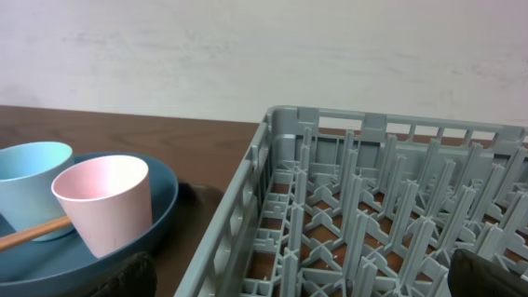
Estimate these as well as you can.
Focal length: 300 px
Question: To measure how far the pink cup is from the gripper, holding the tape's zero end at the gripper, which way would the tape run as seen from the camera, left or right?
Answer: left

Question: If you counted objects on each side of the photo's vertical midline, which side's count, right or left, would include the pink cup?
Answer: left

